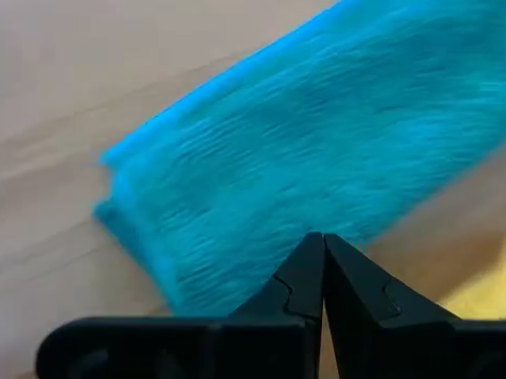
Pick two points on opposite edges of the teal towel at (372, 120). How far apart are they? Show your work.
Physical size ≈ 8.0 cm
Edge pixels: (311, 21), (422, 199)
Size in pixels = √((422 - 311)² + (199 - 21)²) = 210 px
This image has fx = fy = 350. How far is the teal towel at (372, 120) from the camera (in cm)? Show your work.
Distance from the camera = focal length · physical size / size in pixels = 350 · 8.0 / 210 = 13.3 cm
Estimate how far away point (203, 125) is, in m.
0.121
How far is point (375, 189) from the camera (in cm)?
13.0
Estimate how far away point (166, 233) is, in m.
0.121
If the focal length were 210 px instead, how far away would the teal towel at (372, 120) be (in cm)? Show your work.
Distance from the camera = focal length · physical size / size in pixels = 210 · 8.0 / 210 = 8.0 cm
